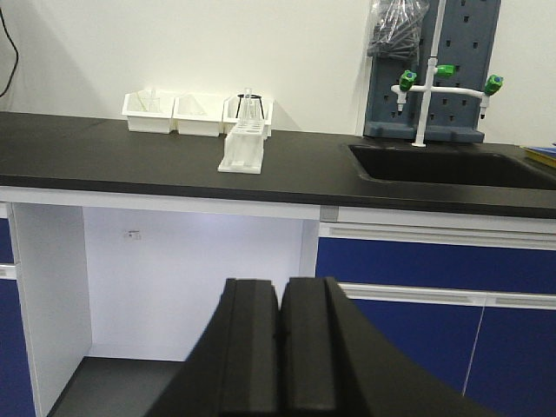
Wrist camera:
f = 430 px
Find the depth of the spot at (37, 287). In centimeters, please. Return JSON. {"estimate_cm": 105.6}
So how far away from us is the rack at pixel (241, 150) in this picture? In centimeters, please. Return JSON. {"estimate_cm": 99.7}
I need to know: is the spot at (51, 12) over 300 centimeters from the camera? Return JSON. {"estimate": false}
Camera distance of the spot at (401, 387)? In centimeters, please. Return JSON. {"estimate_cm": 7.0}
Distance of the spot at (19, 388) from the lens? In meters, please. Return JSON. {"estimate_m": 1.071}
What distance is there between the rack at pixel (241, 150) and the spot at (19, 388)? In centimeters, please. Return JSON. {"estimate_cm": 80.6}
